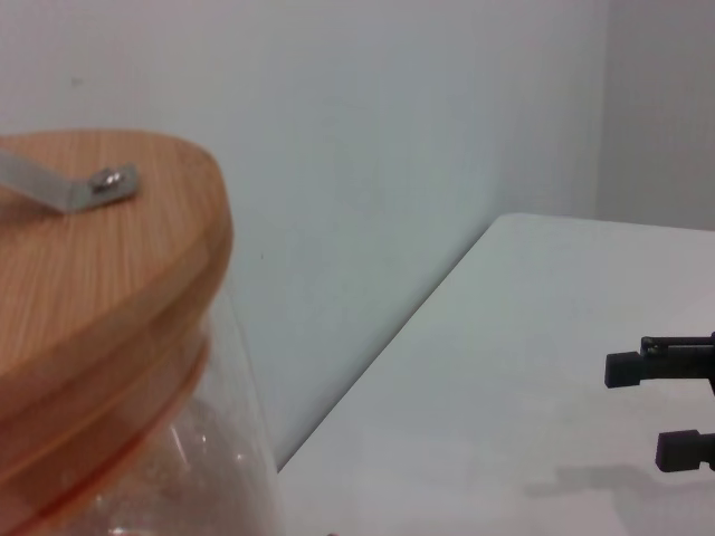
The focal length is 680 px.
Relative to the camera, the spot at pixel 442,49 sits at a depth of 64.1cm.
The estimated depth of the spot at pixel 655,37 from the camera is 104.9cm.
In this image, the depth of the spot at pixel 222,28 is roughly 38.8cm.
